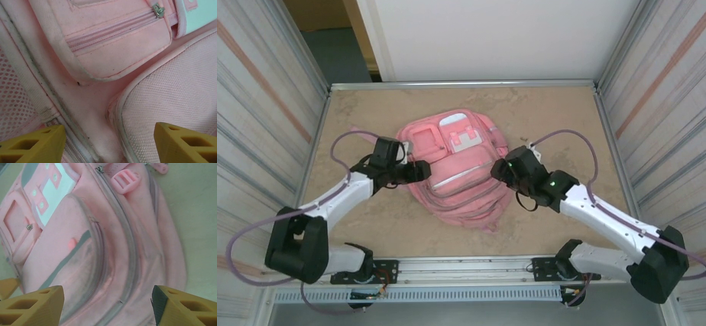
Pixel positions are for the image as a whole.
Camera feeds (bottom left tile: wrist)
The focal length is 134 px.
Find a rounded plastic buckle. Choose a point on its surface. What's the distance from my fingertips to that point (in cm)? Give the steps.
Where the fingertips would meet: at (108, 291), depth ≈ 9.4 cm
Rounded plastic buckle: at (125, 180), depth ≈ 19.2 cm
Forward = object depth - fingertip depth = 19.2 - 9.4 = 9.8 cm
Right of the fingertips ≈ 2.5 cm
Down from the fingertips ≈ -12.5 cm
Straight-line distance = sqrt(forward^2 + right^2 + down^2) = sqrt(9.8^2 + 2.5^2 + (-12.5)^2) = 16.1 cm
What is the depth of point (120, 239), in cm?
16.1
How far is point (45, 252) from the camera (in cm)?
21.2
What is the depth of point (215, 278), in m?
0.172
